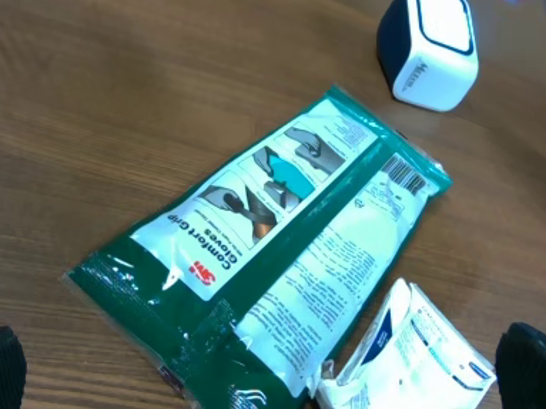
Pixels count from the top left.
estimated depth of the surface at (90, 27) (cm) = 37.3
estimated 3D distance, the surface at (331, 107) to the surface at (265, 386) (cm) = 25.7
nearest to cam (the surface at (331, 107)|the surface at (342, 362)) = surface at (342, 362)
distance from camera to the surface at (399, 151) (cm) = 40.6
